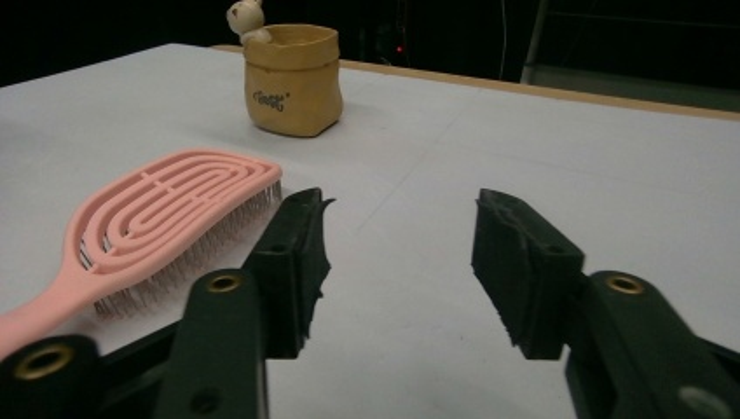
- Could you tell me the width of the tan pot at column 292, row 70 in millimeters?
- Around 77 millimeters
